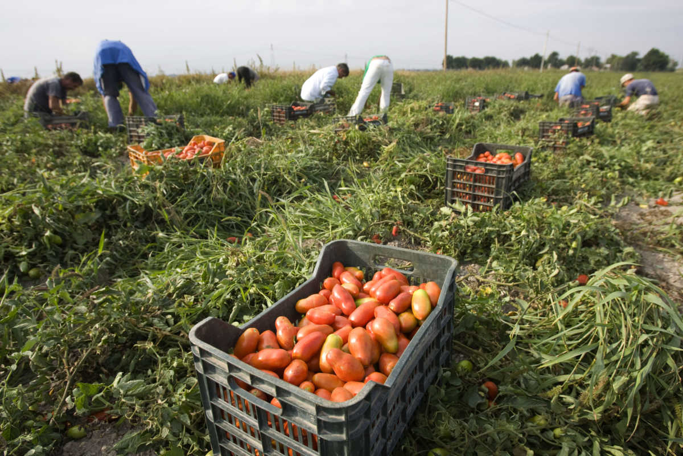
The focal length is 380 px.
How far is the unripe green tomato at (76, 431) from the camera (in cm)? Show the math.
Opposite edges: (66, 433), (86, 433)
Real size ~ 8.4 cm
Size in pixels = 86 - 66 = 20 px
Depth = focal length * real size / size in pixels = 380 * 8.4 / 20 = 159.6 cm
